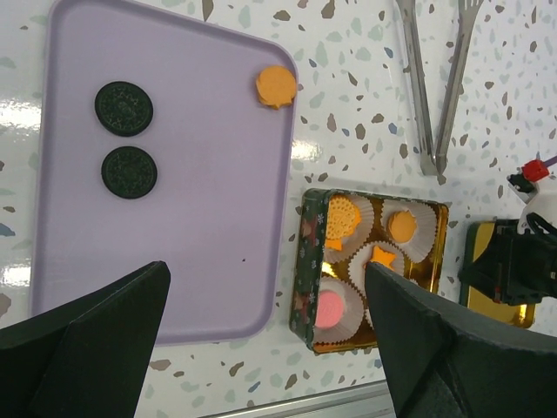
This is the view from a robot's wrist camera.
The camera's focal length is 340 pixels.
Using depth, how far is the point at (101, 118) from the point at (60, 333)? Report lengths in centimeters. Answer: 25.5
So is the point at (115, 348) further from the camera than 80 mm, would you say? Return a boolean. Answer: True
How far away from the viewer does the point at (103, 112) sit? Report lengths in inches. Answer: 11.1
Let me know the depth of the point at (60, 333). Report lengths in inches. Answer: 2.9
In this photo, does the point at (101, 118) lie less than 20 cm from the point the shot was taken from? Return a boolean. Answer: False
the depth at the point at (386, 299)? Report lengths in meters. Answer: 0.118
